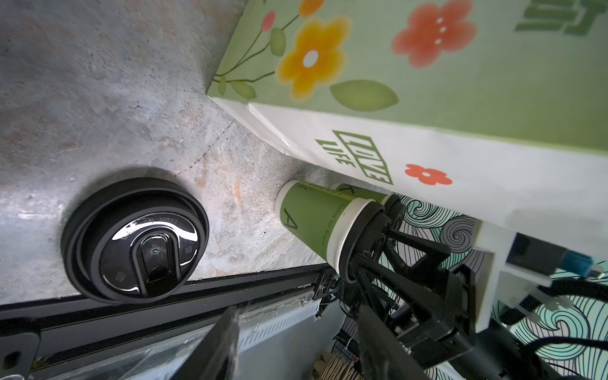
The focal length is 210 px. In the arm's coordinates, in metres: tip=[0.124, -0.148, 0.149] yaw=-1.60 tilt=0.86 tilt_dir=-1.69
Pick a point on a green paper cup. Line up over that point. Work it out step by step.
Green paper cup: pixel (315, 211)
Going straight down, the gripper lands at: (183, 212)
Error right in the image ~ 0.117 m
Error up in the image ~ -0.047 m
Image right, in the arm's axes = (cos(yaw), sin(yaw)) = (cos(-1.60), sin(-1.60)) = (-0.029, -1.000)
Image up, in the arm's axes = (-sin(yaw), cos(yaw)) = (1.000, -0.029)
Move = error right * image right + error up * image up = 0.117 * (-0.029, -1.000) + (-0.047) * (1.000, -0.029) = (-0.050, -0.116) m
Goal = tip + move = (0.124, -0.148) + (-0.050, -0.116) = (0.074, -0.264) m
Length of the move = sqrt((-0.050)**2 + (-0.116)**2) = 0.126 m
Lined up before moving (within 0.02 m)? 0.126 >= 0.02, so no
